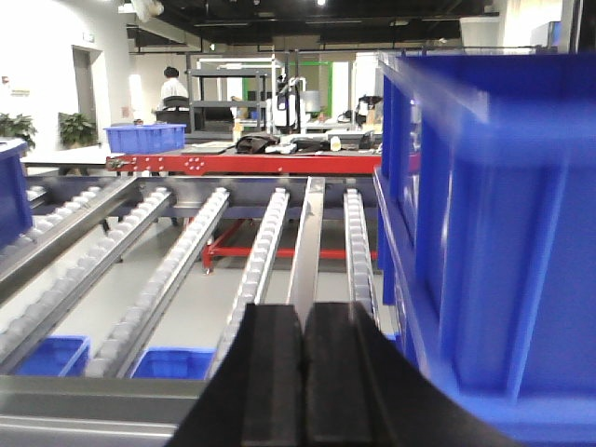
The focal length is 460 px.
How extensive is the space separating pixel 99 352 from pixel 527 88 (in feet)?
2.064

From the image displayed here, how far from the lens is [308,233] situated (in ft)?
2.849

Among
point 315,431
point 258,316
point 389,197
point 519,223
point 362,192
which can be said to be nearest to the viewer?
point 315,431

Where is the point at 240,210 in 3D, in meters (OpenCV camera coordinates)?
(-0.144, 0.007, 1.162)

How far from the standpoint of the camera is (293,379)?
0.087 meters

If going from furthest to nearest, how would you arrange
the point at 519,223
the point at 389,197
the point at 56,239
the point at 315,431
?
the point at 56,239 → the point at 389,197 → the point at 519,223 → the point at 315,431

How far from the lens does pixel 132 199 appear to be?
1170 mm

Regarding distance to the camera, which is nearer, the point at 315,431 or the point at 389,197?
the point at 315,431

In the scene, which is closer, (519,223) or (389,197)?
(519,223)

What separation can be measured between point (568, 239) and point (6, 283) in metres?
0.734

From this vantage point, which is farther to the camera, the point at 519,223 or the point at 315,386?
the point at 519,223

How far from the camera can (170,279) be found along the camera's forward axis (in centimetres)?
77.0

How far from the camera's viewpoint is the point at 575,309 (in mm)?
247

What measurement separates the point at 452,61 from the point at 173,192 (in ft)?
2.607

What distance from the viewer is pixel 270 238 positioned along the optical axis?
904 mm

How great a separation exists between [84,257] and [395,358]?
0.839 m

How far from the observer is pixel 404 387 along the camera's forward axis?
8.3cm

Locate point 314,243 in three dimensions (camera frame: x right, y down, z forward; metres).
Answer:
(0.030, 0.063, 0.814)

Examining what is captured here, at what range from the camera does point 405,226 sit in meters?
0.526

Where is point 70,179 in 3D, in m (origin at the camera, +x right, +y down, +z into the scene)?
(-0.597, -0.076, 1.218)

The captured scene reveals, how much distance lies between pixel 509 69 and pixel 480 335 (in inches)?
17.92

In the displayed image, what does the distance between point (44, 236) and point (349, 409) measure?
915mm

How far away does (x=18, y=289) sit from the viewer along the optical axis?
0.704 m
